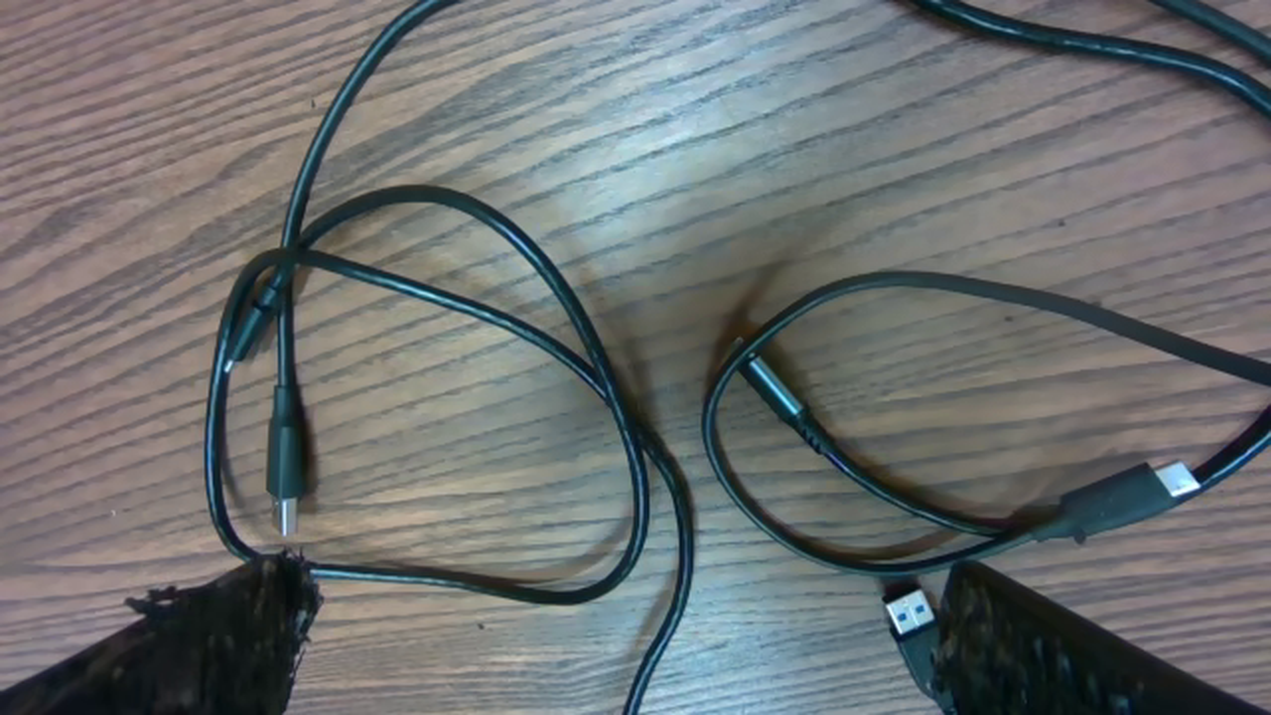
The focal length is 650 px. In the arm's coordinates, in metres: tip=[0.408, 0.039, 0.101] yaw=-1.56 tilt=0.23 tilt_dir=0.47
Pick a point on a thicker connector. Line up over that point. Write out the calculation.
Thicker connector: at (1113, 497)
Going straight down, the gripper lands at: (667, 390)
Gap right in the picture ~ 0.122 m
Gap up in the picture ~ -0.020 m
Picture right, in the arm's axes = (cos(yaw), sin(yaw)) = (cos(-1.56), sin(-1.56)) = (0.011, -1.000)
Picture up, in the arm's axes = (-sin(yaw), cos(yaw)) = (1.000, 0.011)
Move = gap right * picture right + gap up * picture up = 0.122 * (0.011, -1.000) + (-0.020) * (1.000, 0.011) = (-0.019, -0.122) m
New position = tip + move = (0.408, 0.039) + (-0.019, -0.122) = (0.389, -0.083) m
Distance to move = sqrt((-0.019)**2 + (-0.122)**2) = 0.123 m
Already lined up (within 0.02 m)? 0.123 >= 0.02, so no
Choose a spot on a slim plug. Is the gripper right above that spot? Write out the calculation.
Slim plug: at (288, 457)
Going straight down, the gripper lands at: (667, 390)
Gap right in the picture ~ -0.123 m
Gap up in the picture ~ -0.025 m
Picture right, in the arm's axes = (cos(yaw), sin(yaw)) = (cos(-1.56), sin(-1.56)) = (0.011, -1.000)
Picture up, in the arm's axes = (-sin(yaw), cos(yaw)) = (1.000, 0.011)
Move = gap right * picture right + gap up * picture up = -0.123 * (0.011, -1.000) + (-0.025) * (1.000, 0.011) = (-0.026, 0.123) m
New position = tip + move = (0.408, 0.039) + (-0.026, 0.123) = (0.382, 0.162) m
Distance to move = sqrt((-0.026)**2 + 0.123**2) = 0.126 m
Lined up (within 0.02 m)? 0.126 >= 0.02, so no
